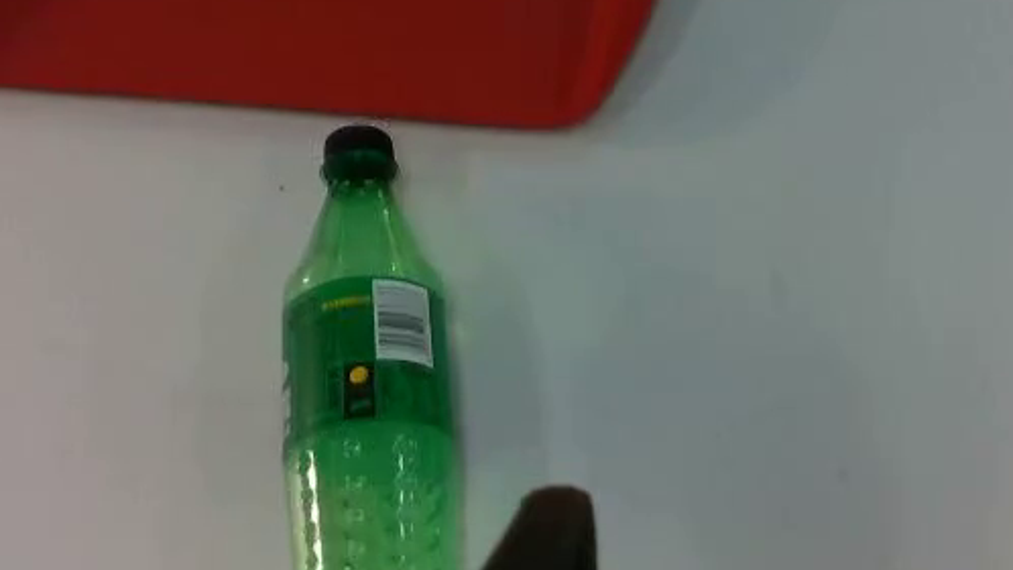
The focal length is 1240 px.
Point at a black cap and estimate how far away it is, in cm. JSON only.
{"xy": [359, 151], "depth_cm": 51.5}
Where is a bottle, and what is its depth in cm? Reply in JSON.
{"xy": [373, 477], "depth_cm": 42.5}
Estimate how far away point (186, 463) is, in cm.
49.1
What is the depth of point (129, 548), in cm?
47.4
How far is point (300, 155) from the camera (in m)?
0.568
